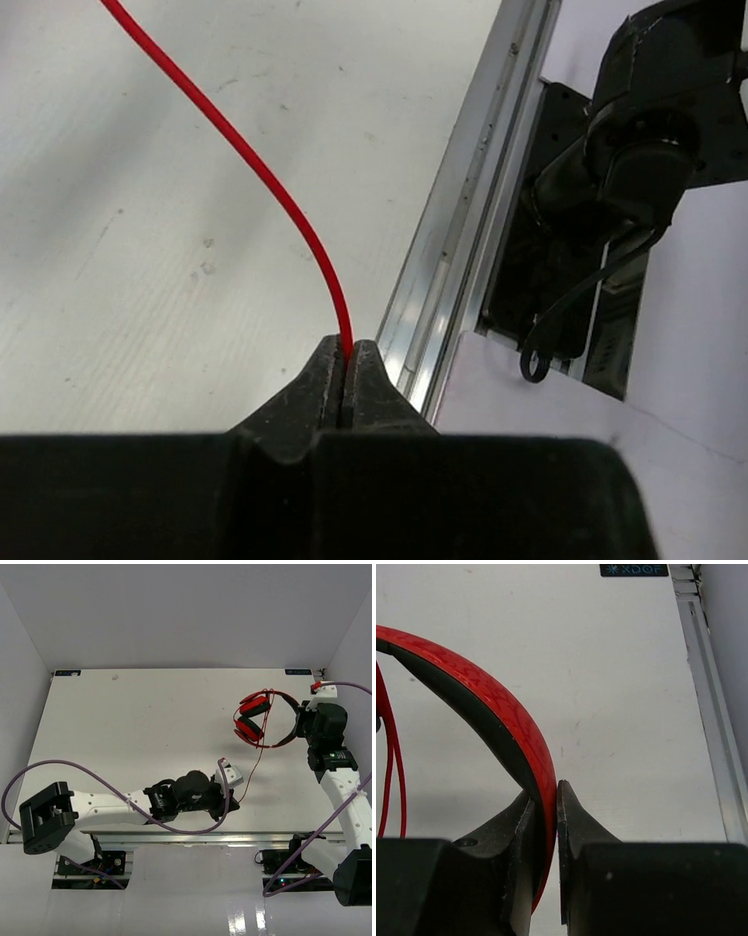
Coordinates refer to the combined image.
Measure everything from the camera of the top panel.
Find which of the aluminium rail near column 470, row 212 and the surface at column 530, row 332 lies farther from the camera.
The aluminium rail near column 470, row 212 is further.
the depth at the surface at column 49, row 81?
Roughly 27.8 centimetres.
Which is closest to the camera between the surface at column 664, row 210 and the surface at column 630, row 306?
Looks like the surface at column 664, row 210.
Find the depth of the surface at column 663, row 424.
Somewhere near 33.2 centimetres.
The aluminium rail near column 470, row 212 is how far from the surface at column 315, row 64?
About 13.9 centimetres apart.
